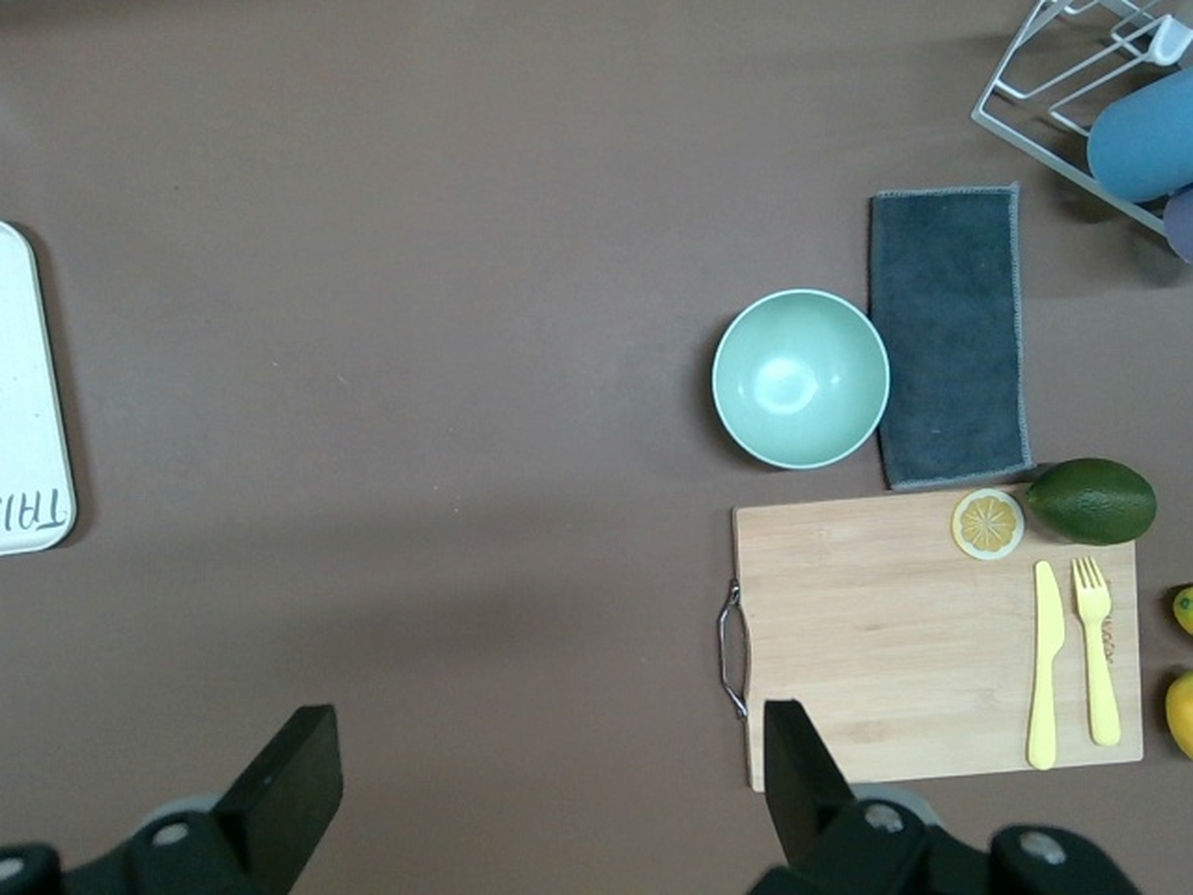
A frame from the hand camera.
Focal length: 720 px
For the green bowl, the width is 13.1 cm.
The span of the lemon slice from edge to edge is 5.8 cm.
